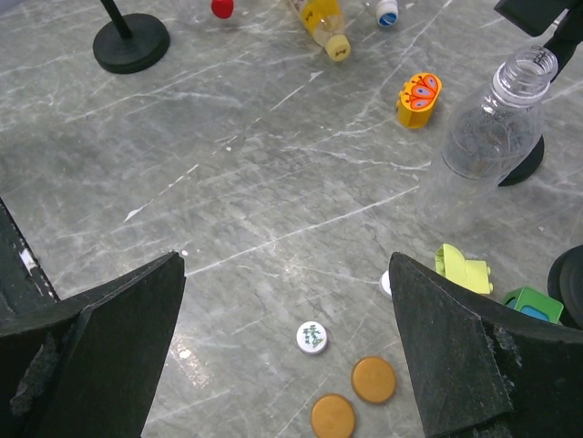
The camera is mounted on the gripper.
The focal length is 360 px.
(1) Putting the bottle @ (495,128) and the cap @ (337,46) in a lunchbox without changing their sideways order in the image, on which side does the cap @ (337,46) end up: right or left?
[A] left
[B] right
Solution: [A]
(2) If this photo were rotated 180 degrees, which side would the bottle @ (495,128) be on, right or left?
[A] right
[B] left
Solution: [B]
